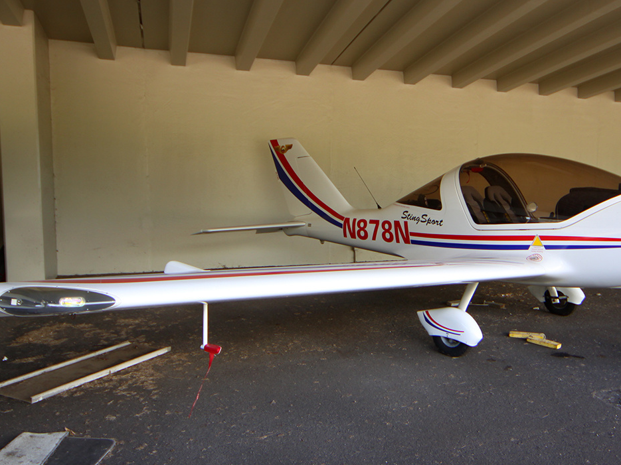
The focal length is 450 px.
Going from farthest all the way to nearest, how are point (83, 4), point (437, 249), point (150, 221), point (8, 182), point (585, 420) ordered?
point (150, 221), point (8, 182), point (83, 4), point (437, 249), point (585, 420)

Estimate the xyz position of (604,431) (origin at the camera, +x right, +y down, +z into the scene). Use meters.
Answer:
(1.57, 1.07, 2.19)

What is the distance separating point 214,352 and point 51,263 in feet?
16.8

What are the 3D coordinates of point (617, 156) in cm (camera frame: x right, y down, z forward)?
(662, -165, 866)

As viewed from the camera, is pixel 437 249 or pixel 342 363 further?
pixel 437 249

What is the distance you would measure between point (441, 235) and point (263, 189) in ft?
13.7

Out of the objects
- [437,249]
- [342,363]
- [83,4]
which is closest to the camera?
[342,363]

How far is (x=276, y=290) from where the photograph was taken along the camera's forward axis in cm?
282

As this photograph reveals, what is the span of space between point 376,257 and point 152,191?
3984 millimetres

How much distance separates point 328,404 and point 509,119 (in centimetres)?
745

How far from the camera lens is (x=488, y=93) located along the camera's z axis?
26.7 ft

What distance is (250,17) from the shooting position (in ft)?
18.5

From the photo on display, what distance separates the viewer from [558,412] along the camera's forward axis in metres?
2.42

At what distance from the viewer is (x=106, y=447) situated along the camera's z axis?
2.44 metres

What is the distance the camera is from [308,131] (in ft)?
25.0

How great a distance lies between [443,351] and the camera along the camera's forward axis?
339cm

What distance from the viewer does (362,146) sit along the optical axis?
7.82 m

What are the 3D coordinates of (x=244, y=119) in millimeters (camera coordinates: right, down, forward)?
(-1017, -1834, 7472)

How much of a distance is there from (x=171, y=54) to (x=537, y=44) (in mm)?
5329

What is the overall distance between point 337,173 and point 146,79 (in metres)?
3.23

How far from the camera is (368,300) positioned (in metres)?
5.41

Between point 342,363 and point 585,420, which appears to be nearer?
point 585,420

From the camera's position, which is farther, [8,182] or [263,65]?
[263,65]
